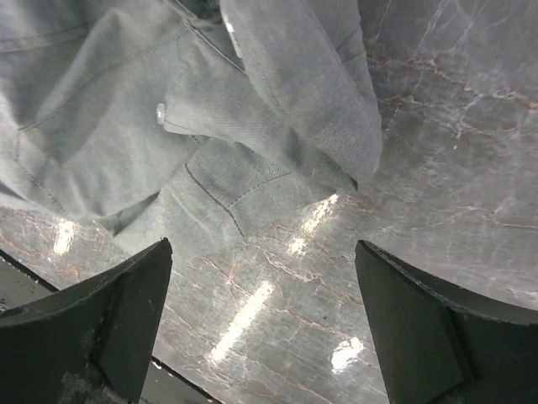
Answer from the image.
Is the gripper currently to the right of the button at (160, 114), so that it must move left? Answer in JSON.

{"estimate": true}

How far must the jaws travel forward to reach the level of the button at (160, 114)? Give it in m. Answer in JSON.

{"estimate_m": 0.079}

